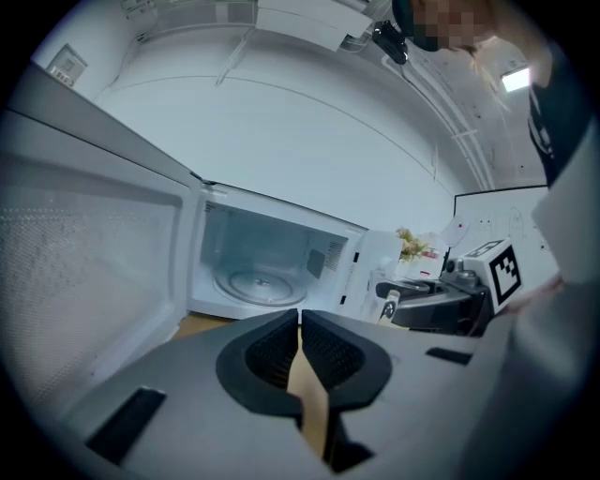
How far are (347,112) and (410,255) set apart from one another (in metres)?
1.406

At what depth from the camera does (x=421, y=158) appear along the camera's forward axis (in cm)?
131.9

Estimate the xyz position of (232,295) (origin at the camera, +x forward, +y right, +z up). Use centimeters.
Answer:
(26.8, -13.9, -11.6)

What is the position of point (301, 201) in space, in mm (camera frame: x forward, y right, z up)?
(1005, 19, 285)

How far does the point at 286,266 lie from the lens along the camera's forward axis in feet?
1.730

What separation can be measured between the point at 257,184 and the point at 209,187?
79.2 cm

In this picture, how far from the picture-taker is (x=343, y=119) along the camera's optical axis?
1.025m

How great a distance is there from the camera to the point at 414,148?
1.280 metres

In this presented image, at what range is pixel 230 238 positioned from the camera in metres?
0.462

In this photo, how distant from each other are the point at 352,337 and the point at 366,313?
0.941 feet

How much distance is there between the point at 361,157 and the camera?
1.094m

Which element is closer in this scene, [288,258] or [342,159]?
[288,258]

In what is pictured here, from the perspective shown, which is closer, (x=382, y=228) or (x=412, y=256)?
(x=412, y=256)

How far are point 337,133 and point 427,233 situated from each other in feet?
4.619

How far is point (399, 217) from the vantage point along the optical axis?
4.137ft

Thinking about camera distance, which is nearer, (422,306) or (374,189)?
(422,306)

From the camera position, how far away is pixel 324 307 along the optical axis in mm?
311
